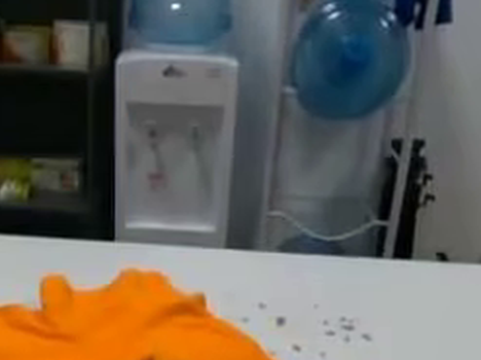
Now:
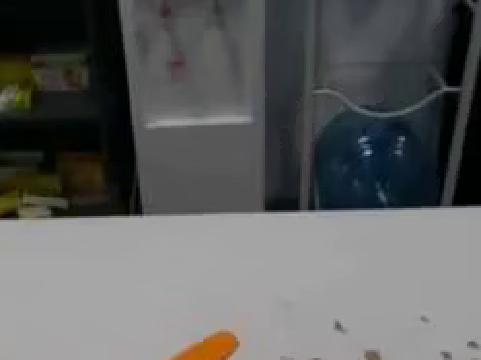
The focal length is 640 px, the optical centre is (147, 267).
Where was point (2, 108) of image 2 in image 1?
[3, 196]
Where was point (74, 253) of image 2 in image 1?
[90, 258]
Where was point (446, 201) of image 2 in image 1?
hidden
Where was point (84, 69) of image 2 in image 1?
[77, 173]
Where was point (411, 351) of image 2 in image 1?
[304, 318]
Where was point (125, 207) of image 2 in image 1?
hidden
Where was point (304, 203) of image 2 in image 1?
hidden
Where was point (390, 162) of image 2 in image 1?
hidden
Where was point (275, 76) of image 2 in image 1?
[238, 200]
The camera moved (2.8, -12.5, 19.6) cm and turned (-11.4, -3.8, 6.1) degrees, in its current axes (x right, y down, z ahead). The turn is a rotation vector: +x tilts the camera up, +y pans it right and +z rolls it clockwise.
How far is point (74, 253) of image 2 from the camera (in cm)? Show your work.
In image 1: (90, 258)
Lens distortion: small
With the camera's turn undone = (90, 258) rotated by (11.4, 3.8, -6.1) degrees = (124, 133)
Disparity in y = 133 − 253 = -120 px
Pixels from centre = 133 − 267 = -134 px
Depth = (focal length × move down − pixels from centre × move ahead) / disparity = (640 × (-12.5) − (-134) × 19.6) / (-120) = (-8000 − (-2626.4)) / (-120) = -5373.6 / (-120) = 44.8 cm
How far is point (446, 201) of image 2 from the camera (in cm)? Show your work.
In image 1: hidden, so can't triangulate
Depth ≈ 150.3 cm
